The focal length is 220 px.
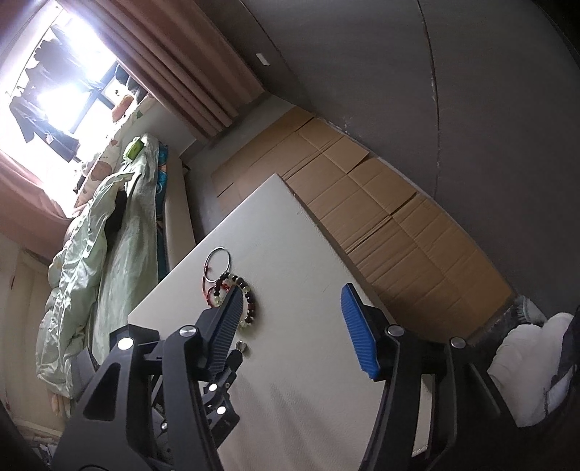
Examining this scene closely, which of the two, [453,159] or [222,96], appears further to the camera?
[222,96]

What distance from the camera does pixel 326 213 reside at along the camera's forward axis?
79.5 centimetres

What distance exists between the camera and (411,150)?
54.3 cm

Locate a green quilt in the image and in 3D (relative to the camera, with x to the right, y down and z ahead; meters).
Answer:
[109,232], at (-0.675, 0.001, 0.627)

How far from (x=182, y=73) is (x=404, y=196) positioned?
56.03 inches

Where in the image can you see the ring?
(242,347)

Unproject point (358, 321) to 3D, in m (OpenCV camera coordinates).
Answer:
(0.028, 0.037, 0.085)

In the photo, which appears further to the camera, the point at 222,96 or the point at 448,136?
the point at 222,96

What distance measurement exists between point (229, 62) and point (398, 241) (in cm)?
146.8

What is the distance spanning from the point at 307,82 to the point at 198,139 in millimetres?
981

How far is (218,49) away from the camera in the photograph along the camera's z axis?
3.373ft

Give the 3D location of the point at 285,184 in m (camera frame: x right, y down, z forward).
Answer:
(-0.007, -0.063, 0.292)

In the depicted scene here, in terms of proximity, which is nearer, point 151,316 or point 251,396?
point 251,396

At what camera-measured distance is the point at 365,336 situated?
74 millimetres

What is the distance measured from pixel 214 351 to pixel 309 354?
14.5 centimetres

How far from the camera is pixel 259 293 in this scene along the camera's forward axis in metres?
0.24

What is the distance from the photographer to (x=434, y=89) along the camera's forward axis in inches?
11.77

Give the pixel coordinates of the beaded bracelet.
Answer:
(250,301)

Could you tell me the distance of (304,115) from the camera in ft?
3.71

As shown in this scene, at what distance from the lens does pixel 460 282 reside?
0.48 m
